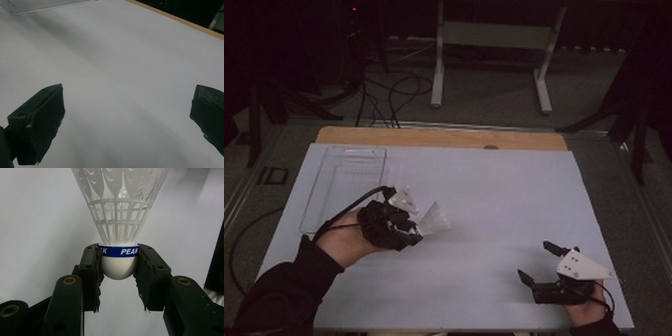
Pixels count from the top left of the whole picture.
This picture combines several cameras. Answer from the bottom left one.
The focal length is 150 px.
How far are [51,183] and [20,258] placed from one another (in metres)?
0.150

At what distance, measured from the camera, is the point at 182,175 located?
0.986 feet

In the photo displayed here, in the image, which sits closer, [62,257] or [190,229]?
[62,257]

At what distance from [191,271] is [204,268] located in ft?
0.078

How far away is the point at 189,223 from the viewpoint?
0.274 metres

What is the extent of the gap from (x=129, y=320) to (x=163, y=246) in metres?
0.130

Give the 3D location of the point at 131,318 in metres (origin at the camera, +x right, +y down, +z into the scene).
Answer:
(0.028, 0.099, 0.226)

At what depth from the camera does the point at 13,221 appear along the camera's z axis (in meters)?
0.253

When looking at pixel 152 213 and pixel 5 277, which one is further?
pixel 152 213

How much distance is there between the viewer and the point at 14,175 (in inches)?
10.92

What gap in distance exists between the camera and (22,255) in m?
0.238

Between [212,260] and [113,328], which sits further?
[212,260]

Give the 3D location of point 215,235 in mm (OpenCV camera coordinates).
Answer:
(178, -28, 271)

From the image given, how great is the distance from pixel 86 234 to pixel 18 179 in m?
0.173

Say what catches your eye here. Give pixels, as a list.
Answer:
- white plastic shuttlecock (119, 220)

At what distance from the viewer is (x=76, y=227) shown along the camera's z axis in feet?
0.843

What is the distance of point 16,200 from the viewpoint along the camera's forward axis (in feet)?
0.865

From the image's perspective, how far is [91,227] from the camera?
0.849 feet
